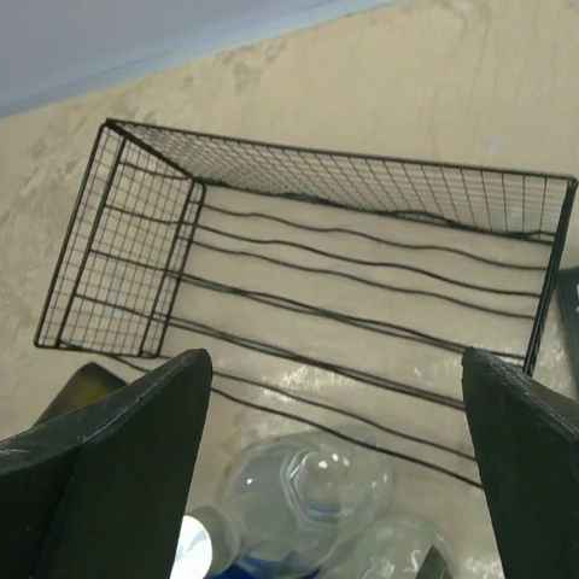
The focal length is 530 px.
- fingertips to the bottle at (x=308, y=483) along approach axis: 7 cm.
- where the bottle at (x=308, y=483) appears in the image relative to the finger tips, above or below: Below.
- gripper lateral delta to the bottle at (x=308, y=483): 2 cm left.
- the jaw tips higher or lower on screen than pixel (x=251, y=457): Higher.
